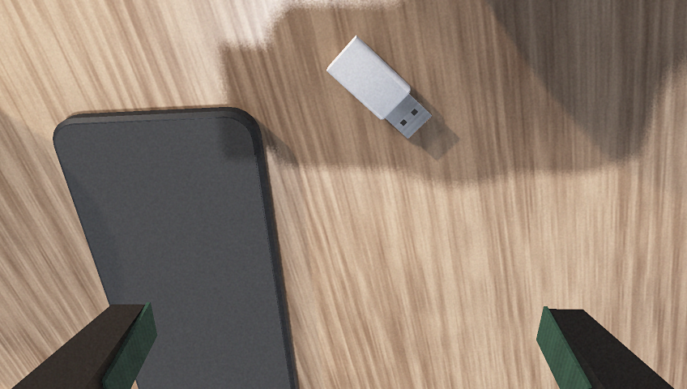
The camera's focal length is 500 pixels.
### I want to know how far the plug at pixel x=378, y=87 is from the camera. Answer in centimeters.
roughly 16.9cm

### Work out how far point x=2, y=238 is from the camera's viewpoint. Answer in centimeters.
roughly 21.3cm

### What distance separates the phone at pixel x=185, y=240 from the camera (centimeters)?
roughly 20.0cm

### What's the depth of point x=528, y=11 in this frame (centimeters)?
roughly 16.3cm

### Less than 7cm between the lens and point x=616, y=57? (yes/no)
no

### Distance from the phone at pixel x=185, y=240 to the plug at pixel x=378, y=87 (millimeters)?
roughly 98mm

